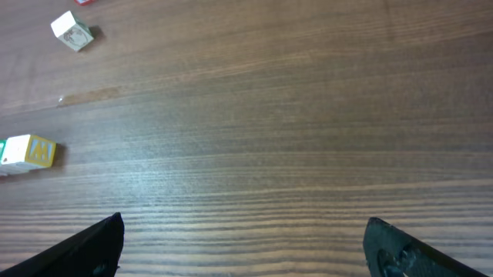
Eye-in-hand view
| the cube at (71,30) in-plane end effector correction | 21.5 cm to the left, 6.5 cm up |
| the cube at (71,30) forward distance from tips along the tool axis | 25.9 cm |
